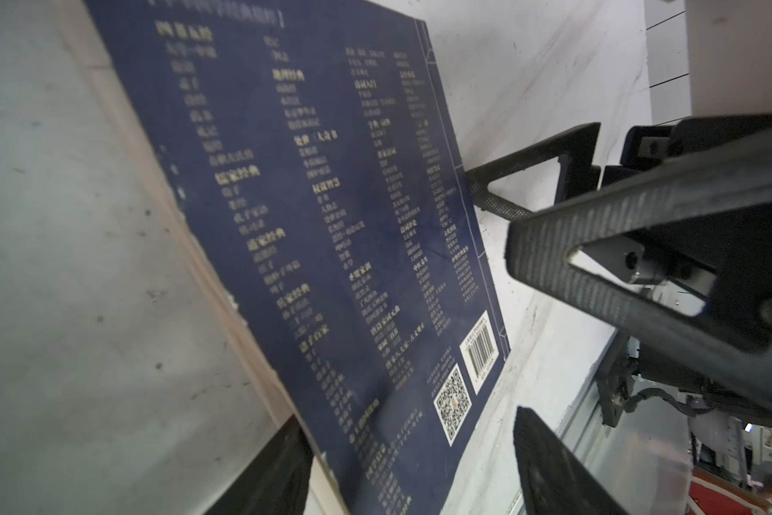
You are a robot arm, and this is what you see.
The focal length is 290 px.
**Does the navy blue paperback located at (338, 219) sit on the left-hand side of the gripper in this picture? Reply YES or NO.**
YES

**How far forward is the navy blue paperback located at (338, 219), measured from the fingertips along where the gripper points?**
2.9 cm

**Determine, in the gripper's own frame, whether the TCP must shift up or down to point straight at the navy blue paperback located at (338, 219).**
up

